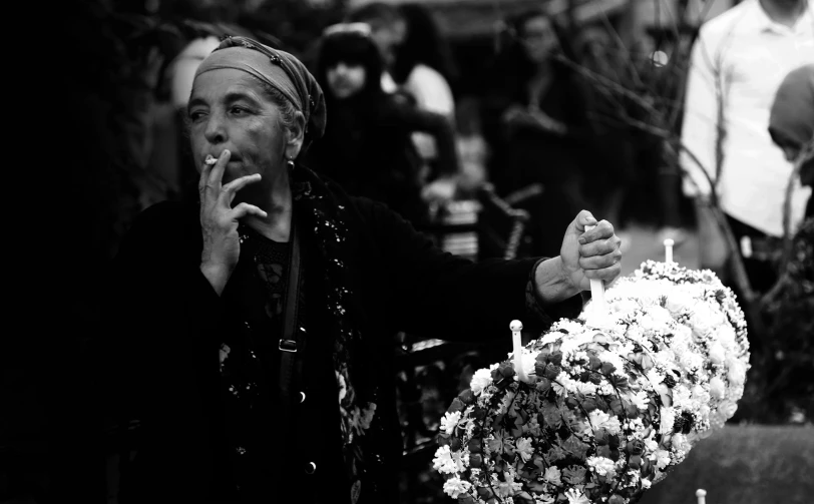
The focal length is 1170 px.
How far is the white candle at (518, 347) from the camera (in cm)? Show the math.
Edge pixels: (515, 319), (521, 380)
Real span ≈ 12.2 cm
Span in pixels = sqrt((521 - 515)^2 + (380 - 319)^2) = 61 px
Distance from the camera = focal length * real span / span in pixels = 1170 * 12.2 / 61 = 234.0 cm
